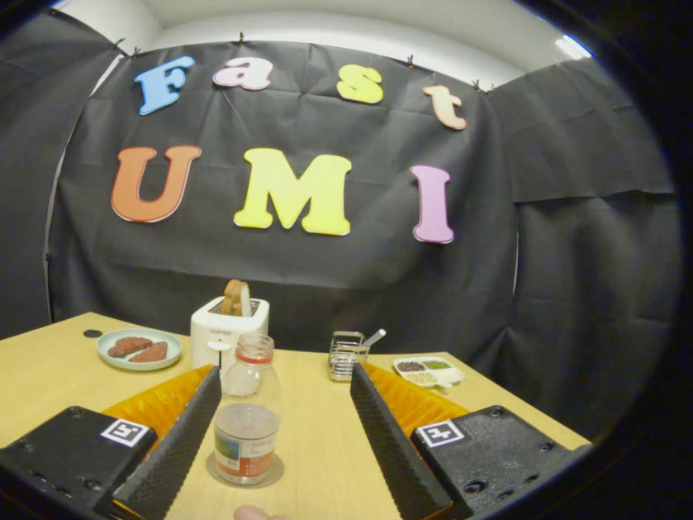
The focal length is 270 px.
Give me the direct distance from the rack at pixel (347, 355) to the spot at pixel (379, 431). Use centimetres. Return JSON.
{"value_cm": 45.3}

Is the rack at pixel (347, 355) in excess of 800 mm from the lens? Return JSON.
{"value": false}

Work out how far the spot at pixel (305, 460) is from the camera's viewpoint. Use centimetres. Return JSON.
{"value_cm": 26.2}

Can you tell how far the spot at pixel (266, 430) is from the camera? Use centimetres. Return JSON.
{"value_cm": 16.1}

